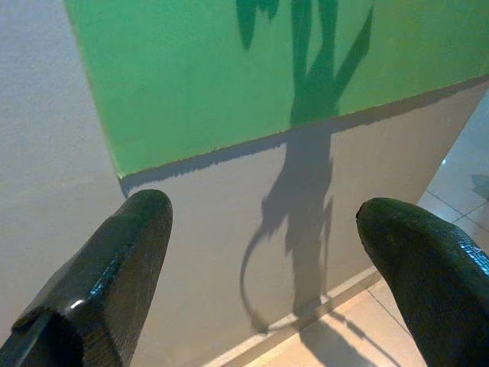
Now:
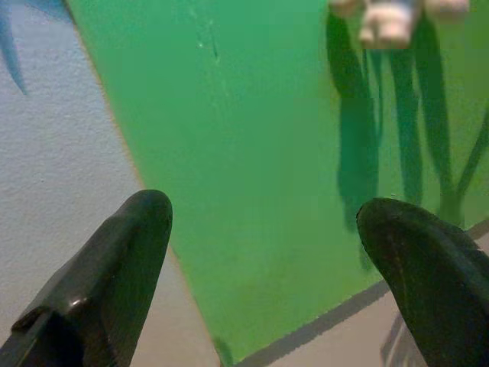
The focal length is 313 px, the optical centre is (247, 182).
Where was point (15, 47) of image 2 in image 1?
out of view
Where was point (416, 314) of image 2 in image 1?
on the gripper
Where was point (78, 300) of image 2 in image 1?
on the gripper
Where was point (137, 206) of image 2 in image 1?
on the gripper
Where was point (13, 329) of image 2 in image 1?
on the gripper
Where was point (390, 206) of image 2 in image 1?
on the gripper
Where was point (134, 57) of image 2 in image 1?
out of view
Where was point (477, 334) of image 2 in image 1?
on the gripper
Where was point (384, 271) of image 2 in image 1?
on the gripper
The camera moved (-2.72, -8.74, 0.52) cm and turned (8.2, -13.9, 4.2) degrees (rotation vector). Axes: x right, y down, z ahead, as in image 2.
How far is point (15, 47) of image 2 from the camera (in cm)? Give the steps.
Same point in image 1: out of view, so can't triangulate
Depth by eye ≈ 12.7 cm
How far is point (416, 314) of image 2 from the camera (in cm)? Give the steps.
Same point in image 1: it moves with the camera, so can't triangulate
Depth by eye ≈ 7.8 cm
